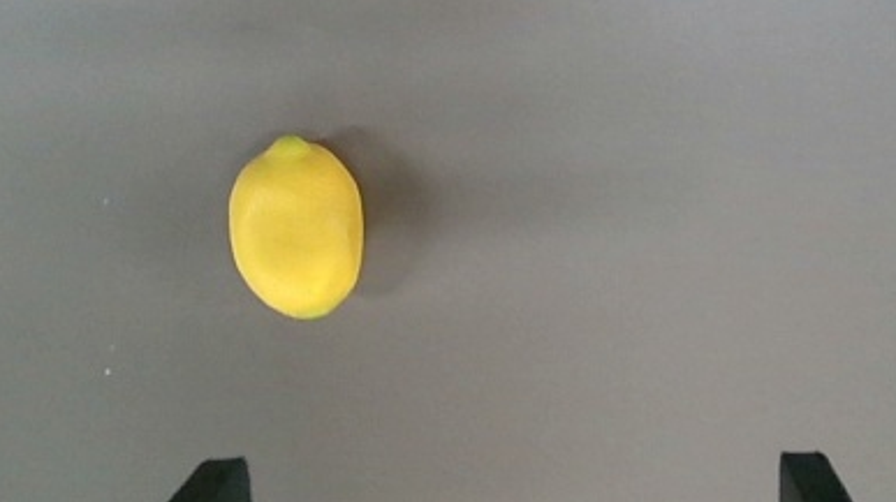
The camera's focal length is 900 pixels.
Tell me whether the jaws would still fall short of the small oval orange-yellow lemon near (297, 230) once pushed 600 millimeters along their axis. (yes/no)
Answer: No.
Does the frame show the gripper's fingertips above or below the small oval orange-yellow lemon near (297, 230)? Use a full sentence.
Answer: In the frame, the gripper's fingertips are below the small oval orange-yellow lemon near (297, 230).
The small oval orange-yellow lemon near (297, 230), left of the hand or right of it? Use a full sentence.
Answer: For alignment with the small oval orange-yellow lemon near (297, 230), the direction of travel is left.
